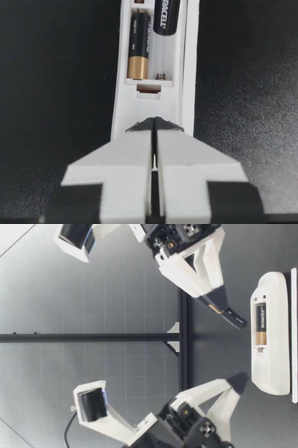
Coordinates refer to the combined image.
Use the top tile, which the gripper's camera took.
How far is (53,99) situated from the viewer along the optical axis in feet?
0.721

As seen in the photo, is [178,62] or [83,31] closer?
[178,62]

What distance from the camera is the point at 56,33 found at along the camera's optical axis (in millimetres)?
229

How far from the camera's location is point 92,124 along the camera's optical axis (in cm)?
21.7

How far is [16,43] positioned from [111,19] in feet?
0.246

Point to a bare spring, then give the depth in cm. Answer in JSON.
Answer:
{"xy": [160, 75], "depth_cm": 19.5}

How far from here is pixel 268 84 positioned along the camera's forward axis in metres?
0.223

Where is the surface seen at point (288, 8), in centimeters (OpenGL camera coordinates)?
(10.3, 8.1, -23.5)

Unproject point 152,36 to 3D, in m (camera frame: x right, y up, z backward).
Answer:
(-0.004, 0.049, -0.198)

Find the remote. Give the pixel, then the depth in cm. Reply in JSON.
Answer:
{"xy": [190, 70], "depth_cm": 21.1}

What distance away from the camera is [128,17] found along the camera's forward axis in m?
0.200

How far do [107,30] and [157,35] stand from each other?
0.051m

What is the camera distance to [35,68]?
0.224 meters

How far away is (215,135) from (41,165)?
0.415 feet

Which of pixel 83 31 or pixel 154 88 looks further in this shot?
pixel 83 31

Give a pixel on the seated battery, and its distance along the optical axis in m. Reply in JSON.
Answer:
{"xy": [140, 46], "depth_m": 0.192}

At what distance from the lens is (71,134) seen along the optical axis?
8.48 inches

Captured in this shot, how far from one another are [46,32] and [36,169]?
104 millimetres

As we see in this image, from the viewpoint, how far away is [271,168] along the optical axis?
8.32 inches
